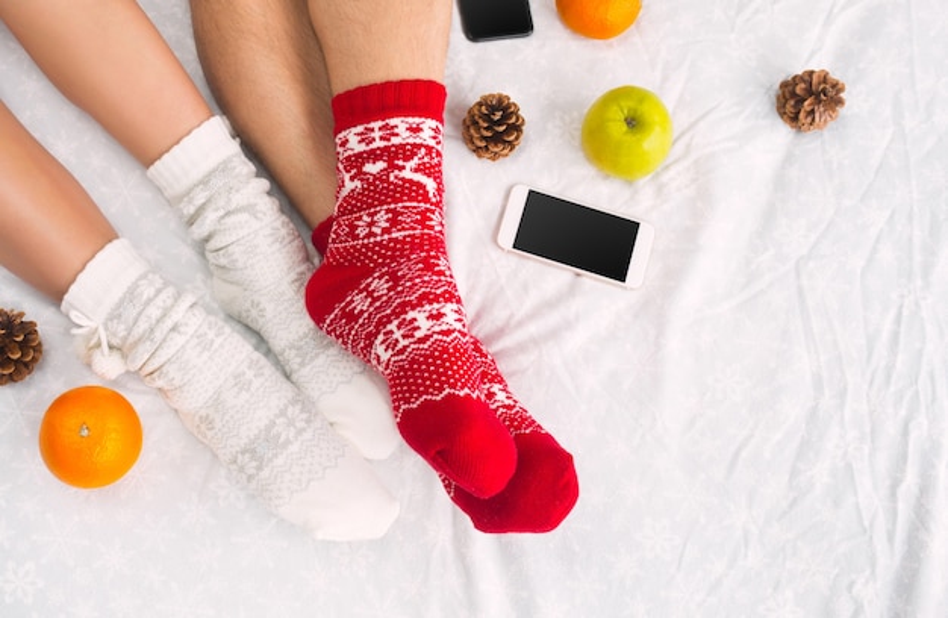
the white knitted sock seen at (270, 280), width
In cm, please.
Answer:
8.3 centimetres
width of the green apple seen at (627, 132), in cm?
Answer:
7.9 centimetres
How long is the white smartphone seen at (576, 237) from one end to the other, in cm?
Answer:
13.6 centimetres
